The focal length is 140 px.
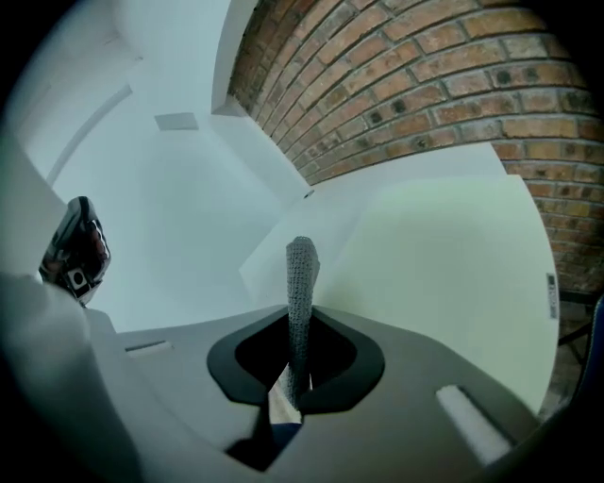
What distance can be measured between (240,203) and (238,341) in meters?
0.706

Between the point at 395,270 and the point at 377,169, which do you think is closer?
the point at 395,270

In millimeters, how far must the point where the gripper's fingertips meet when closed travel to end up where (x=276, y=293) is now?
273

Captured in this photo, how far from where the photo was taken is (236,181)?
25.46 inches

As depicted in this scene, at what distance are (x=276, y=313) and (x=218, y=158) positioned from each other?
2.673ft

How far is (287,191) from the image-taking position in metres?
0.759

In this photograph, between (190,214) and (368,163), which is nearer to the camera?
(368,163)

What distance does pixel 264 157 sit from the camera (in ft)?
2.223

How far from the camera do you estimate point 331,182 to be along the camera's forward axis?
0.622 m

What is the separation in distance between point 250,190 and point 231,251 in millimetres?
324

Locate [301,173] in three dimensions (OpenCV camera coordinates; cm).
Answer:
(-0.7, -36.7, 76.2)

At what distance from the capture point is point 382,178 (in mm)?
376

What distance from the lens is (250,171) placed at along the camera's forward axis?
660 mm

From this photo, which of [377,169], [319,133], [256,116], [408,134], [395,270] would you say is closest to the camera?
[395,270]

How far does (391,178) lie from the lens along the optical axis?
13.71 inches

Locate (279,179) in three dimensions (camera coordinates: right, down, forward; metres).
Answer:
(-0.124, -0.316, 0.733)

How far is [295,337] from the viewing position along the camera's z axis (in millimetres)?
83

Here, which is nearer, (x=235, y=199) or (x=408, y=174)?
(x=408, y=174)

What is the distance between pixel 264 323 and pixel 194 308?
2.534 ft

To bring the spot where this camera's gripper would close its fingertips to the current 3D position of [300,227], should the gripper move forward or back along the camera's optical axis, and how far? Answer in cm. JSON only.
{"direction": "forward", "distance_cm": 41.1}

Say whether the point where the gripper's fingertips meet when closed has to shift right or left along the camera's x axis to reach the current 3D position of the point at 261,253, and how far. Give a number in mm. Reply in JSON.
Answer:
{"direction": "left", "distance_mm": 171}

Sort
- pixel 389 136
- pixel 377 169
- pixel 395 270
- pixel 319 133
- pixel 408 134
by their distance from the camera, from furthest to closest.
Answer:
pixel 319 133 → pixel 377 169 → pixel 389 136 → pixel 408 134 → pixel 395 270

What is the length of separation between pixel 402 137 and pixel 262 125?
2.138ft

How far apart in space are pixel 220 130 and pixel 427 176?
86.5 centimetres

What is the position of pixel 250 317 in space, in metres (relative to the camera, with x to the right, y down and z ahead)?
(-0.033, 0.050, 0.079)

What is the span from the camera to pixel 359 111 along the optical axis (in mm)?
334

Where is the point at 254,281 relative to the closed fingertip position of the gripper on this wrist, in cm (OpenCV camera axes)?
(-16.3, 10.2, 36.7)
